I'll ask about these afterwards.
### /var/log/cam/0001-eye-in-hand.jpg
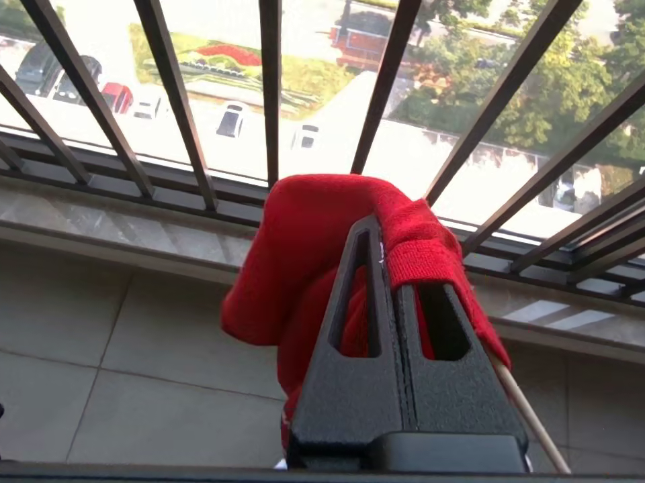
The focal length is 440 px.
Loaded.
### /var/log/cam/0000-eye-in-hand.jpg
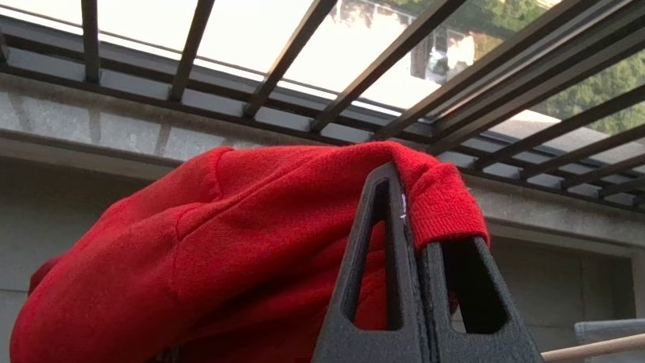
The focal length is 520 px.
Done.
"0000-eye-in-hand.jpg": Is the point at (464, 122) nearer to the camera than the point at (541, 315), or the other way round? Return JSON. {"answer": "point at (464, 122)"}
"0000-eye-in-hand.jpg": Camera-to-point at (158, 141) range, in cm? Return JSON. {"answer_cm": 99.8}
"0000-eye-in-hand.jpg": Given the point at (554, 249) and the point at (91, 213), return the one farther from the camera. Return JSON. {"answer": "point at (554, 249)"}
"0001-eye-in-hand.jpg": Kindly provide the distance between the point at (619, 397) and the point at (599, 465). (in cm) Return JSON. {"answer_cm": 21.6}
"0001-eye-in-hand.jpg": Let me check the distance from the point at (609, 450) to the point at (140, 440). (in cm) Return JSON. {"answer_cm": 126.5}
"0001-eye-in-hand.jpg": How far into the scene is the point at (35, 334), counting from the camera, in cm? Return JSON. {"answer_cm": 111.9}
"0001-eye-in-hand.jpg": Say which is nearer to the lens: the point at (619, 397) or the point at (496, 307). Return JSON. {"answer": "point at (496, 307)"}
